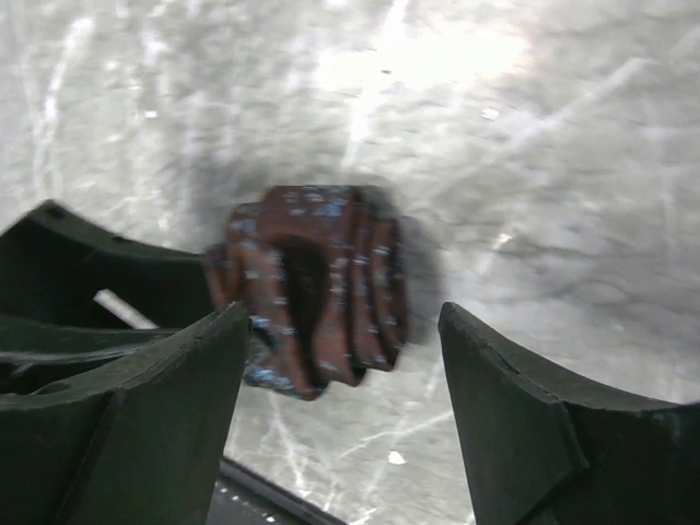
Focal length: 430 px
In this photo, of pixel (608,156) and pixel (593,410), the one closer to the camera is pixel (593,410).
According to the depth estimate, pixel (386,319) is 0.179m from the camera.
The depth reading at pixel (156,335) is 0.169m.
